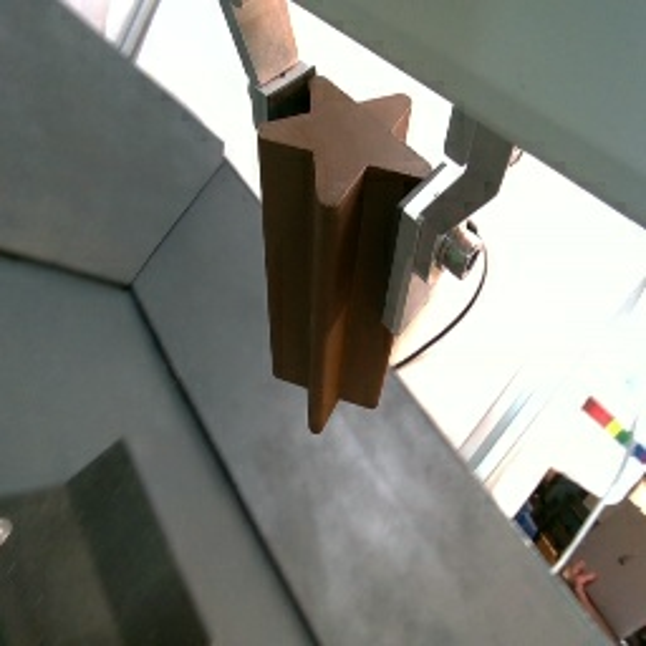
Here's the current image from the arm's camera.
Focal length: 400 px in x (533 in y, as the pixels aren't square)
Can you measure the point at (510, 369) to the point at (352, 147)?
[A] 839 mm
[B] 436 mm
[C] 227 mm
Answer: B
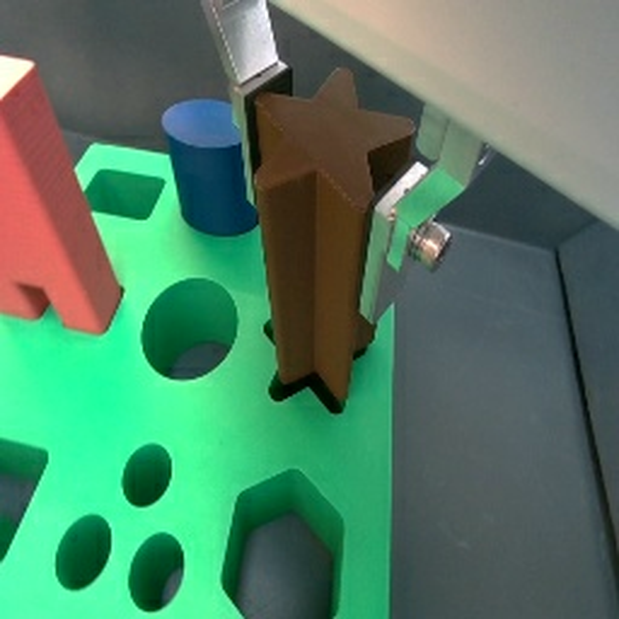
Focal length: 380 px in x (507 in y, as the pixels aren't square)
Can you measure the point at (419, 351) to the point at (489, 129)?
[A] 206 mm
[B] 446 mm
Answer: A
